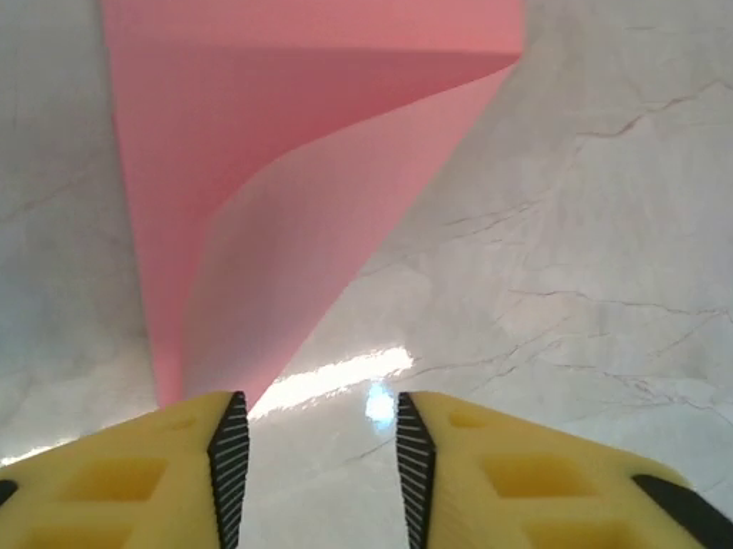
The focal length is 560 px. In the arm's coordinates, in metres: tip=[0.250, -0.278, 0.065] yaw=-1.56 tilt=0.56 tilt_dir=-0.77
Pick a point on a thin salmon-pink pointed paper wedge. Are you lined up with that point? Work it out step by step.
Thin salmon-pink pointed paper wedge: pixel (314, 22)
Where the gripper would land: (237, 338)
Gap right in the image: about 0.019 m
Gap up in the image: about 0.078 m
Image right, in the arm's axes = (cos(yaw), sin(yaw)) = (cos(-1.56), sin(-1.56)) = (0.011, -1.000)
Image up, in the arm's axes = (-sin(yaw), cos(yaw)) = (1.000, 0.011)
Move = gap right * image right + gap up * image up = 0.019 * (0.011, -1.000) + 0.078 * (1.000, 0.011) = (0.078, -0.018) m
Target = tip + move = (0.250, -0.278) + (0.078, -0.018) = (0.328, -0.296) m
Distance to move = sqrt(0.078^2 + (-0.018)^2) = 0.080 m
Lined up (within 0.02 m)? 0.080 >= 0.02, so no
